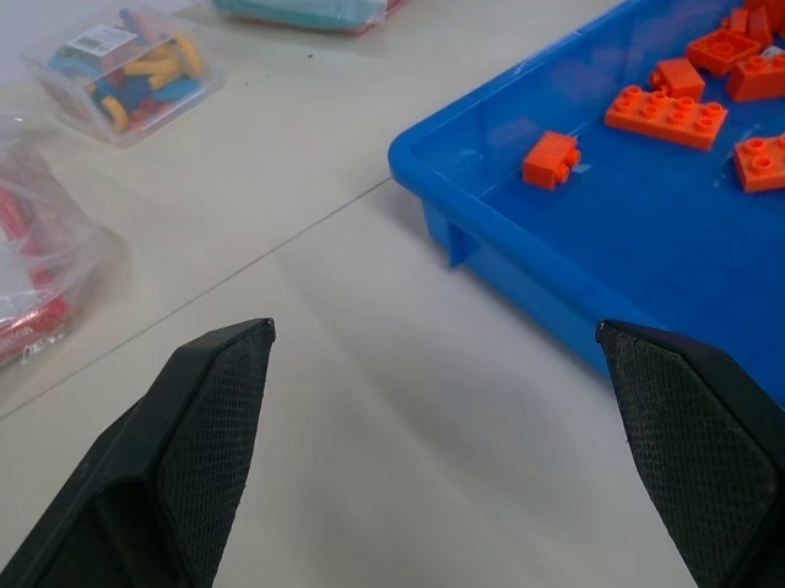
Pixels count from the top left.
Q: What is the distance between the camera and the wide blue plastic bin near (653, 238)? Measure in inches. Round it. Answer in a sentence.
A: The range from the camera to the wide blue plastic bin near (653, 238) is 9 in.
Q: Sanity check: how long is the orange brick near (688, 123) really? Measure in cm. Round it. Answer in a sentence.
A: The true length of the orange brick near (688, 123), not its pixel size, is 6 cm.
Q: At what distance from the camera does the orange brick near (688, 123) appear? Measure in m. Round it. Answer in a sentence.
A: From the lens, the orange brick near (688, 123) is about 0.27 m away.
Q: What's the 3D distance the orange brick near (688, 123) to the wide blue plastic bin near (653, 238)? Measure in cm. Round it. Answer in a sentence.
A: Going straight from the orange brick near (688, 123) to the wide blue plastic bin near (653, 238) covers 9 cm.
